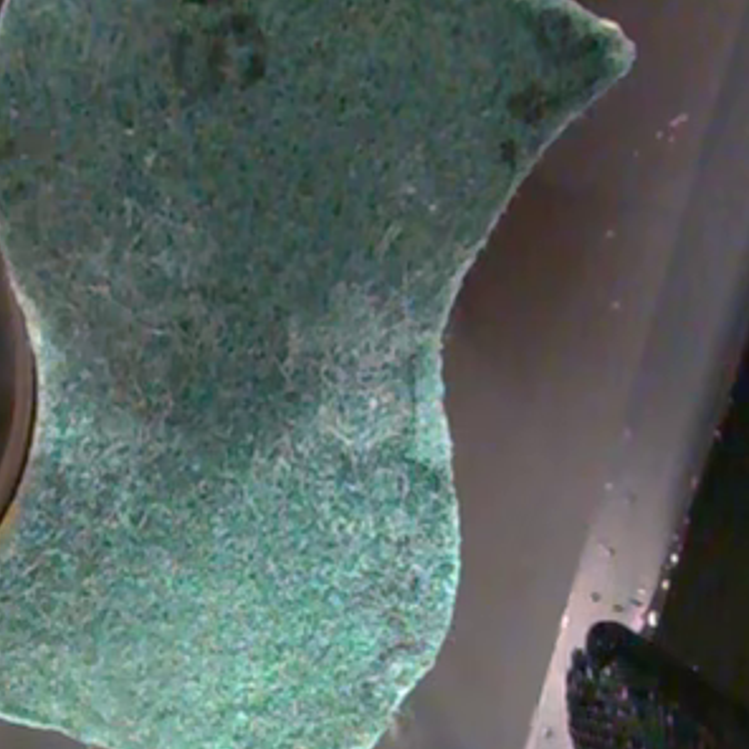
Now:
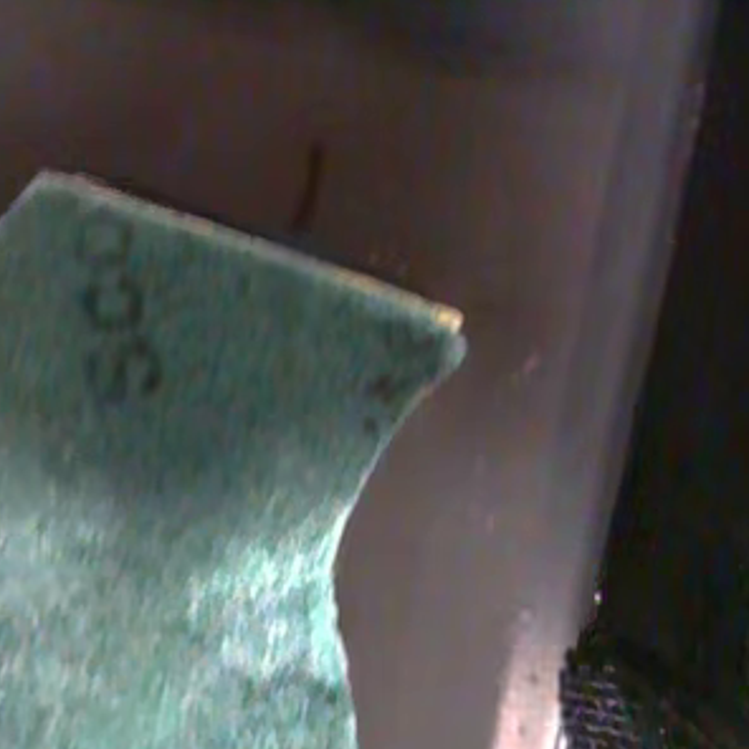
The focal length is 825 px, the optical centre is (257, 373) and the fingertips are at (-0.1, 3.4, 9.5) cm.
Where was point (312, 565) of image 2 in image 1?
[423, 325]
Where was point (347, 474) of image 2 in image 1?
[475, 214]
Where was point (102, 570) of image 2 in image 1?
[187, 308]
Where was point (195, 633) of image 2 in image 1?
[290, 391]
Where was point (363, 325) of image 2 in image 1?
[511, 16]
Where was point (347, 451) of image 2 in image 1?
[478, 184]
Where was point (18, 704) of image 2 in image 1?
[87, 467]
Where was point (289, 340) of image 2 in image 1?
[421, 29]
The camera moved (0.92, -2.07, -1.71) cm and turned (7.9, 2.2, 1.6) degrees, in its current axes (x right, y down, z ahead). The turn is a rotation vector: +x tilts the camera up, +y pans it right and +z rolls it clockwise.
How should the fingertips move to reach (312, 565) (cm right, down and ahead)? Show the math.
Match in image 1: (423, 325)
Lens distortion: small
With the camera's turn undone = (423, 325) rotated by (-7.9, -2.2, -1.6) degrees = (391, 435)
Disparity in y = 435 − 565 = -130 px
Pixels from centre = 435 − 373 = 62 px
Depth = (focal length × move down − pixels from centre × move ahead) ÷ disparity = (825 × (-2.07) − 62 × (-1.71)) ÷ (-130) = (-1707.75 − (-106.02)) ÷ (-130) = -1601.73 ÷ (-130) = 12.3 cm
Right of the camera = (x − centre x) × depth ÷ focal length = (312 − 257) × 12.3 ÷ 825 = 0.8 cm
Down from the camera = (y − centre y) × depth ÷ focal length = (565 − 373) × 12.3 ÷ 825 = 2.9 cm
Offset = (right, down, depth) − fingertips = (0.8, 2.9, 12.3) − (-0.1, 3.4, 9.5) = (0.9, -0.5, 2.8) cm
Between the fingers? no
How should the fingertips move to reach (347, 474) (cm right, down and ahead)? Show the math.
Match in image 1: (475, 214)
Lens distortion: small
With the camera's turn undone = (475, 214) rotated by (-7.9, -2.2, -1.6) degrees = (435, 325)
Disparity in y = 325 − 474 = -149 px
Pixels from centre = 325 − 373 = -48 px
Depth = (focal length × move down − pixels from centre × move ahead) ÷ disparity = (825 × (-2.07) − (-48) × (-1.71)) ÷ (-149) = (-1707.75 − 82.08) ÷ (-149) = -1789.83 ÷ (-149) = 12.0 cm
Right of the camera = (x − centre x) × depth ÷ focal length = (347 − 257) × 12.0 ÷ 825 = 1.3 cm
Down from the camera = (y − centre y) × depth ÷ focal length = (474 − 373) × 12.0 ÷ 825 = 1.5 cm
Offset = (right, down, depth) − fingertips = (1.3, 1.5, 12.0) − (-0.1, 3.4, 9.5) = (1.4, -1.9, 2.5) cm
Between the fingers? no
